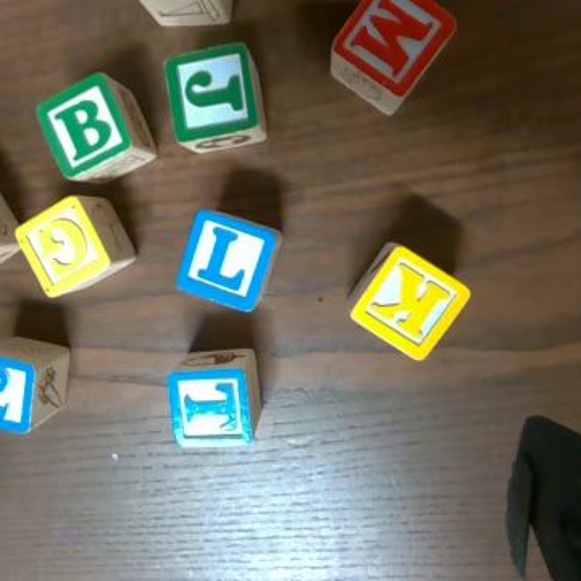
When the yellow cube located at (409, 299) is dragged toward the photo's centre, which side of it trails, left or right?
Right
Which side of the gripper, left or right, faces toward the yellow cube located at (409, 299) in the camera image?
Right
